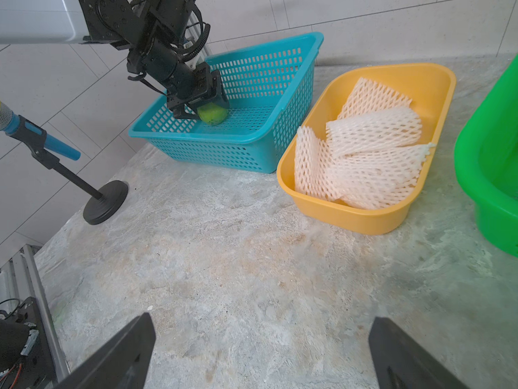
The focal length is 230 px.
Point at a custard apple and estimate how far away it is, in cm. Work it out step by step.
Pixel: (212, 114)
Edges: (197, 108), (225, 119)
Apparent span = sqrt((225 - 197)^2 + (119 - 108)^2) = 30 px
Real span ≈ 6.6 cm
Distance from the camera = focal length * real span / apparent span = 230 * 6.6 / 30 = 50.6 cm
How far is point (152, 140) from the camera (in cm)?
47.0
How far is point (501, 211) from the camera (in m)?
0.159
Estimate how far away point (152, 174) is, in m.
0.561
